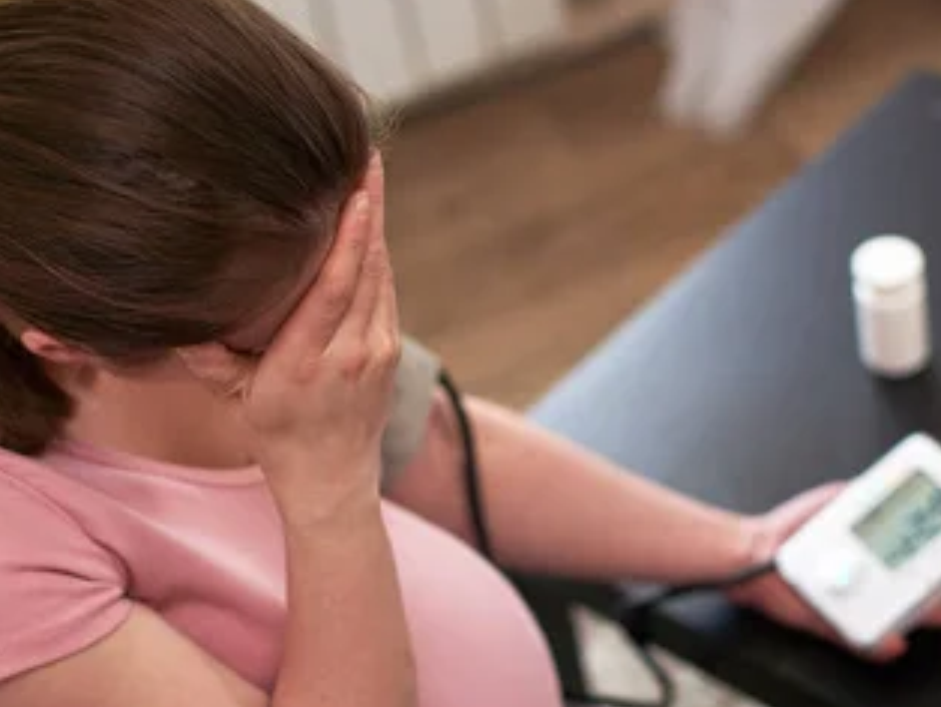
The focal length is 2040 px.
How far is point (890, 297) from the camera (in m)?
1.39
